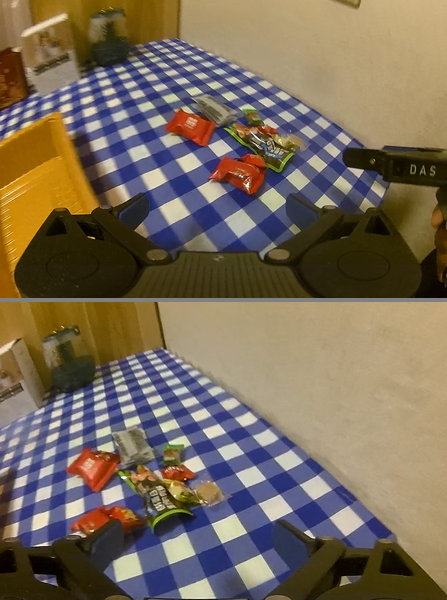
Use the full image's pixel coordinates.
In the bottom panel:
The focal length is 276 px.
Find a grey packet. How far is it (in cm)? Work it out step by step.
Location: (133, 446)
Opposite edges: (118, 451), (147, 442)
Size in the image = sqrt((147 - 118)^2 + (451 - 442)^2) = 30 px
Actual size: about 4.3 cm
Distance = focal length * actual size / size in the image = 276 * 4.3 / 30 = 39.6 cm
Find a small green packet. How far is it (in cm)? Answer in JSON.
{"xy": [173, 454], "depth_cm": 36.2}
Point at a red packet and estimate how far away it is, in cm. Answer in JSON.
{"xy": [94, 469], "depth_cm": 35.1}
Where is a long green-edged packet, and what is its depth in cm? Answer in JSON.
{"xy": [159, 497], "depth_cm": 29.8}
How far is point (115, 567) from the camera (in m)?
0.253
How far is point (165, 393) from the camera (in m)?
0.538
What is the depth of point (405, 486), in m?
0.196
